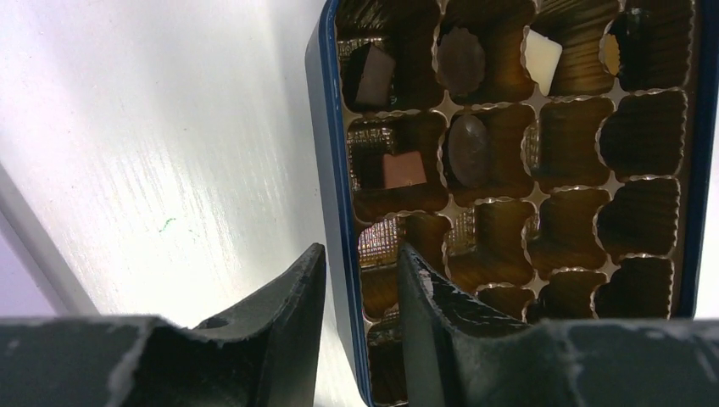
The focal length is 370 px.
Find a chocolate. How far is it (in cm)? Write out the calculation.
Pixel: (460, 51)
Opposite edges: (461, 28), (461, 95)
Apparent size = 95 - 28 = 67 px
Real size: about 2.9 cm
Distance from the camera = focal length * real size / apparent size = 370 * 2.9 / 67 = 16.0 cm
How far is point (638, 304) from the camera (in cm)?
19.9
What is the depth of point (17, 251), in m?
0.159
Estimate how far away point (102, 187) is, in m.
0.165
